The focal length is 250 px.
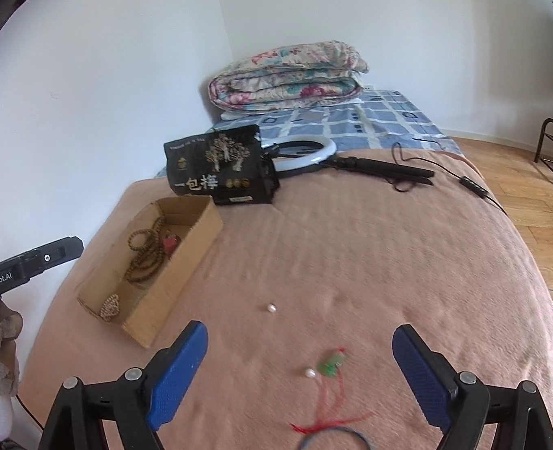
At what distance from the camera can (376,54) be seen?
119.7cm

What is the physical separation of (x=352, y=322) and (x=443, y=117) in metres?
1.721

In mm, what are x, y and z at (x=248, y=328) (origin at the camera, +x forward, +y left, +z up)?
(280, 35, -122)

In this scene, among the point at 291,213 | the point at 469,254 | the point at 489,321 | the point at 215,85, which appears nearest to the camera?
the point at 489,321

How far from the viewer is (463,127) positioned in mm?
1304

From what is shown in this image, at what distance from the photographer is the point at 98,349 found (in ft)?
0.954

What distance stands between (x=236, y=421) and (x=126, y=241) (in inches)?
14.65

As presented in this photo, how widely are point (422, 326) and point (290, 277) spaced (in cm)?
18.1

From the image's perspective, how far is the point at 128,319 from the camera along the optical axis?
0.248 meters

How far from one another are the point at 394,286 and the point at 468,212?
0.230 meters

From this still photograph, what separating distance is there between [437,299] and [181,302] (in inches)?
13.62

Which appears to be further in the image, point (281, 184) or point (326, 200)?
point (281, 184)

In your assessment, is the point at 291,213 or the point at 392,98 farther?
the point at 392,98

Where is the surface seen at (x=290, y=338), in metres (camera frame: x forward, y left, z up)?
(0.258, -0.014, -0.126)

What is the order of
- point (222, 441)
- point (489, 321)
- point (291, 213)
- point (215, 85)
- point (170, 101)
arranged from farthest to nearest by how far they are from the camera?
1. point (215, 85)
2. point (170, 101)
3. point (291, 213)
4. point (489, 321)
5. point (222, 441)

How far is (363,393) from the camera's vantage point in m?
0.192

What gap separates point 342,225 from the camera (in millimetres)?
387

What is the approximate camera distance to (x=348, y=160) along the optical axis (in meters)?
0.508

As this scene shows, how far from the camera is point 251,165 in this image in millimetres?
446

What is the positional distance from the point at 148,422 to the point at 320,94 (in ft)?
4.020

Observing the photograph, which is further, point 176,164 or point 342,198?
point 176,164

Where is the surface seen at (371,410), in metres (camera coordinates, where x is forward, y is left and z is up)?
(0.175, -0.087, -0.174)

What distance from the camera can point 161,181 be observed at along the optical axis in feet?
2.295
